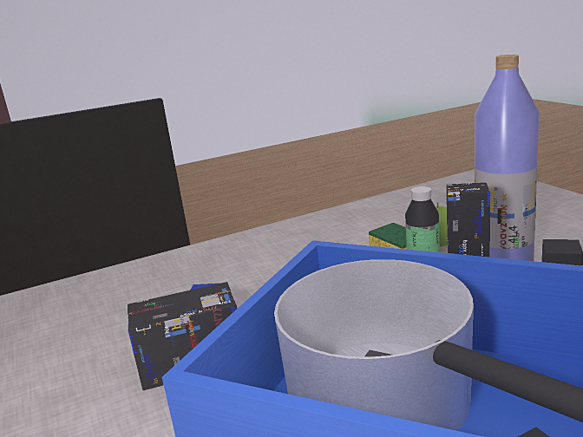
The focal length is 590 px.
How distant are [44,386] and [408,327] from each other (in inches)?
17.61

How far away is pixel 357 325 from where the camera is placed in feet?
2.346

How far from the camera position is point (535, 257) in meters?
0.903

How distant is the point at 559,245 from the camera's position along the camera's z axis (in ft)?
2.689

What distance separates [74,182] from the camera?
7.801ft

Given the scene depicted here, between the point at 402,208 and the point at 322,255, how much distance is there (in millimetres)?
465

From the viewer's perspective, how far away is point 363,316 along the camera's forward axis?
0.712 m

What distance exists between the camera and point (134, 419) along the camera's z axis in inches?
25.93

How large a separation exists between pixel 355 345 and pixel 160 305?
0.792 feet

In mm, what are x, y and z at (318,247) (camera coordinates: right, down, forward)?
(35, 37, 744)

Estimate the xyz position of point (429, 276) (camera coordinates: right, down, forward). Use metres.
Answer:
(0.156, 0.065, 0.658)

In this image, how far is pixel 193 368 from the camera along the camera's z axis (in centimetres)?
53.5

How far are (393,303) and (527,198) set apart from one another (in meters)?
0.281

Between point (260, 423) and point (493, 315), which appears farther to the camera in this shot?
point (493, 315)

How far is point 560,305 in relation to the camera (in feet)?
2.047
